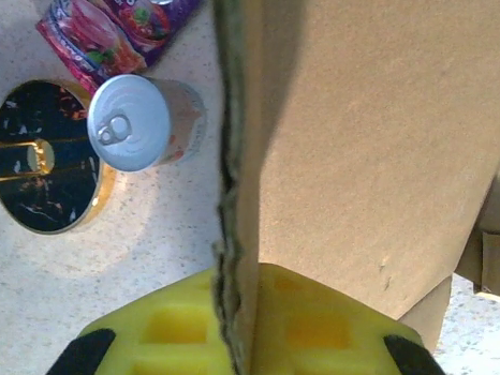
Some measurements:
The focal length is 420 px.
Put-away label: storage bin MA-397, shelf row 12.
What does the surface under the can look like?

It is pale with small speckles all over it.

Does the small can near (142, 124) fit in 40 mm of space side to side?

no

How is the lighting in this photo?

Bright, with some soft shadows

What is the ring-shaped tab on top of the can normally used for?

It is pulled to open the can.

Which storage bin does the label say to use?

The label says to use storage bin MA-397.

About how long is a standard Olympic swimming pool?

50 metres

